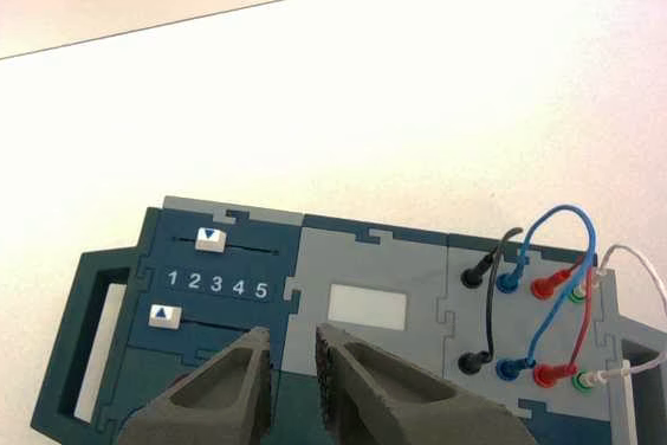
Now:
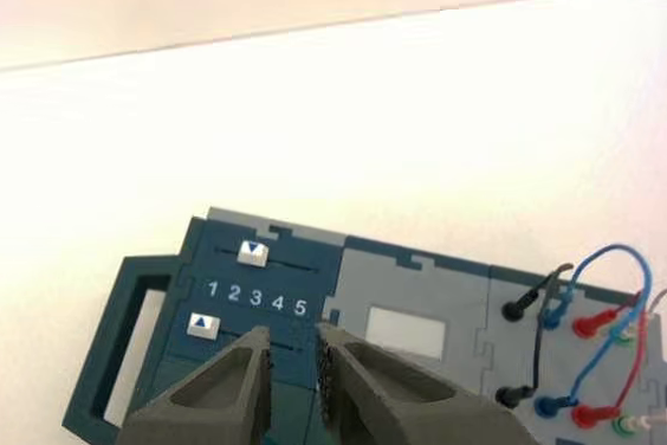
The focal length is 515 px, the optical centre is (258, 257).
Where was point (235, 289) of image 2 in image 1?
[195, 277]
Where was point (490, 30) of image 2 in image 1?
out of view
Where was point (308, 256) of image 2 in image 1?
[266, 238]
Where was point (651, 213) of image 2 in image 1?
[607, 171]
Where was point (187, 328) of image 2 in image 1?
[148, 320]
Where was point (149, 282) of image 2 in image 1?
[109, 276]
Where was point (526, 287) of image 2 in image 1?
[482, 252]
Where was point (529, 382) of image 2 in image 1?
[487, 347]
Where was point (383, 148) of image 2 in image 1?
[341, 124]
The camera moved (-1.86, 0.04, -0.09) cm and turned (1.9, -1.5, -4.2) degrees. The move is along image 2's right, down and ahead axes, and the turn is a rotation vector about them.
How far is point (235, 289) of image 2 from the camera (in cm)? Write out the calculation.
Match in image 1: (195, 277)
Lens distortion: small
Corrected for the turn = (195, 277) rotated by (-1.9, 1.5, 4.2) degrees = (207, 290)
Shift in x = 207 - 235 = -28 px
Pixels from centre = 207 - 258 = -51 px
Depth = (focal length * move right - pixels from centre * move ahead) / shift = (515 * (-1.86) - (-51) * (-0.09)) / (-28) = (-957.9 - 4.59) / (-28) = -962.49 / (-28) = 34.4 cm
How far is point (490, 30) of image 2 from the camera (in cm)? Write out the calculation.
Match in image 1: out of view, so can't triangulate
Estimated depth ~ 54.1 cm
